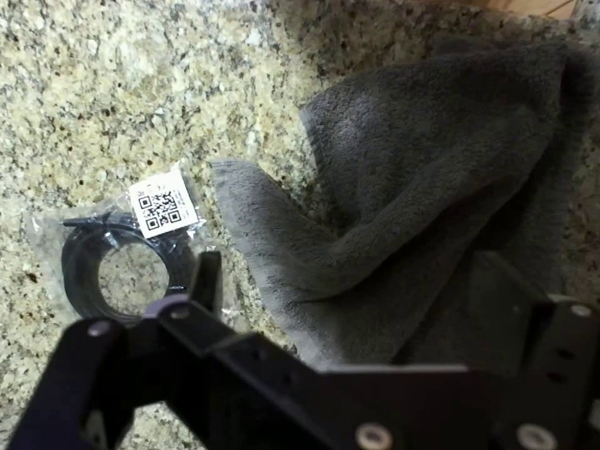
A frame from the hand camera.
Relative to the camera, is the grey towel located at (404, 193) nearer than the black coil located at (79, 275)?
Yep.
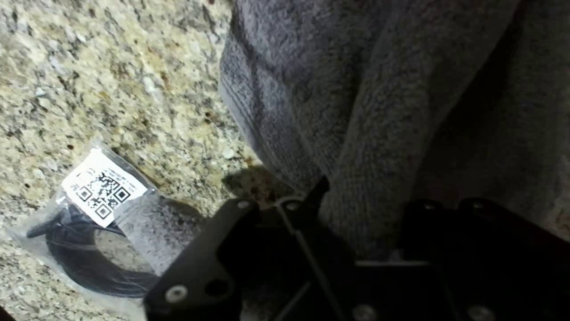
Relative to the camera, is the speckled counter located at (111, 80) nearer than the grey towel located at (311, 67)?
Nope.
